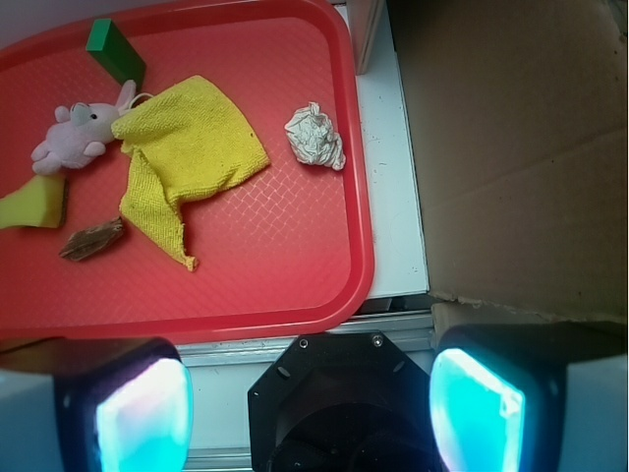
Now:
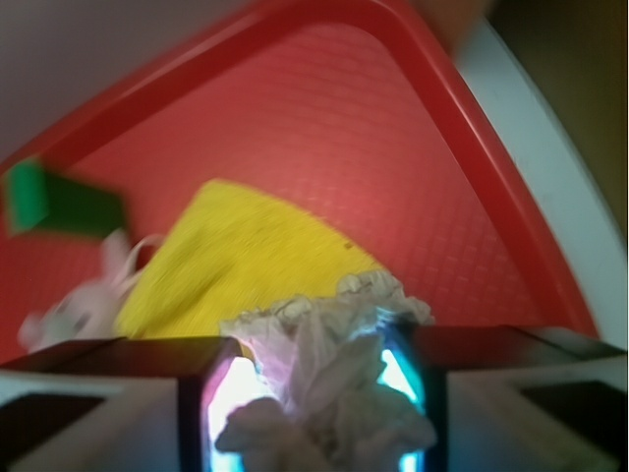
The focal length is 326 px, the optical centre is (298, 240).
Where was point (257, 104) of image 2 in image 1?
[242, 45]
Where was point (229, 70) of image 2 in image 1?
[235, 19]
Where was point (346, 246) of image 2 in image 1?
[252, 134]
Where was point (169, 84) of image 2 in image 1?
[198, 12]
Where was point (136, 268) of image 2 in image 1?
[131, 105]
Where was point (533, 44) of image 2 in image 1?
[412, 75]
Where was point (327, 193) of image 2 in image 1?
[258, 109]
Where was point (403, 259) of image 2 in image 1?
[282, 162]
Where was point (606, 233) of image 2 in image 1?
[408, 200]
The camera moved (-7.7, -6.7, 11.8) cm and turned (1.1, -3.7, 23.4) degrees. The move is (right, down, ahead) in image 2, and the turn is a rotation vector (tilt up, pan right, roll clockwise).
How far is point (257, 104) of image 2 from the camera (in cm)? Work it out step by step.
In image 1: (242, 45)
Lens distortion: too large to triangulate
Estimated depth: about 18.4 cm
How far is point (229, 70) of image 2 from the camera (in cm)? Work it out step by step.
In image 1: (235, 19)
Lens distortion: too large to triangulate
Estimated depth: about 18.6 cm
